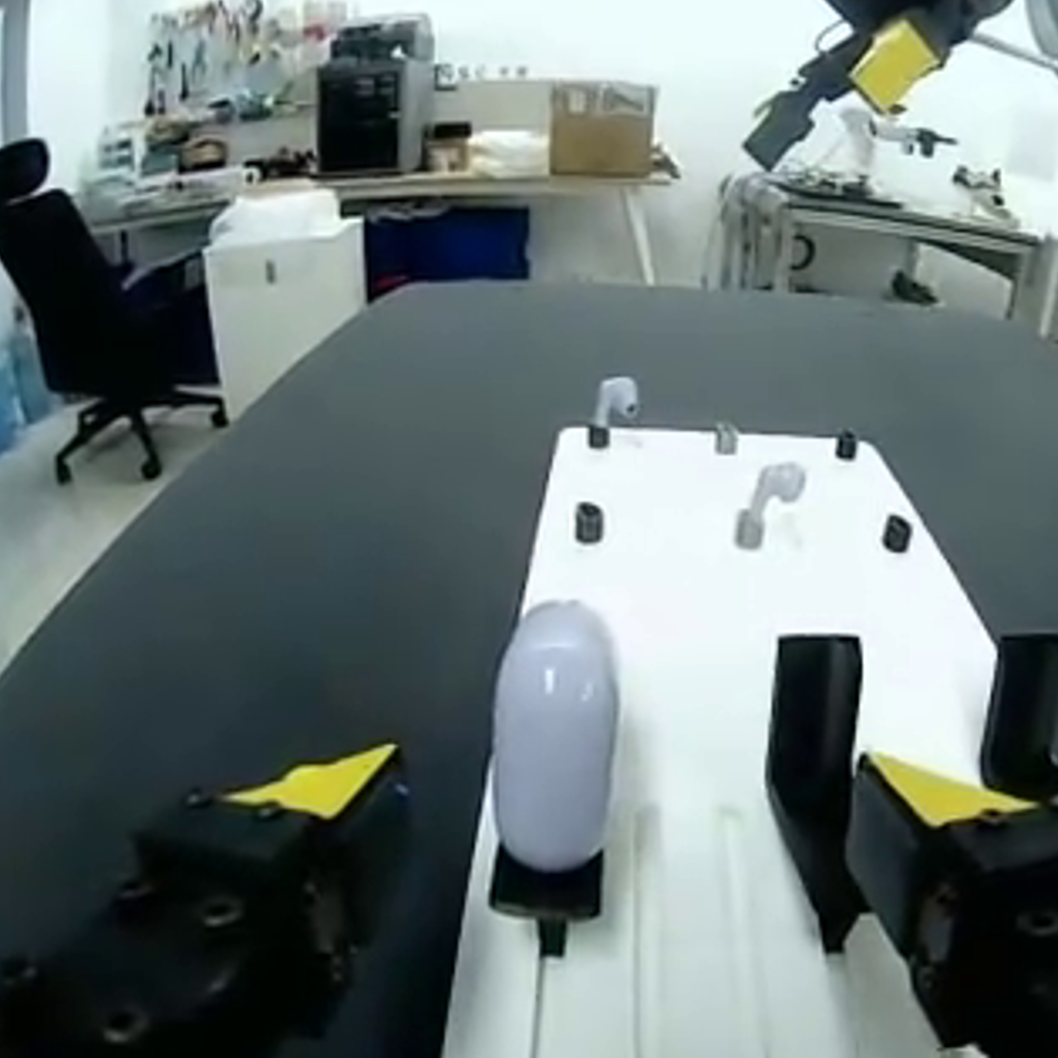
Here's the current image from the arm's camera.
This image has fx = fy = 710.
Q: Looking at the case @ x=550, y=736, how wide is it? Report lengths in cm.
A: Around 2.2 cm
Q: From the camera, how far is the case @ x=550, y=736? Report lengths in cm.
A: Around 11.8 cm
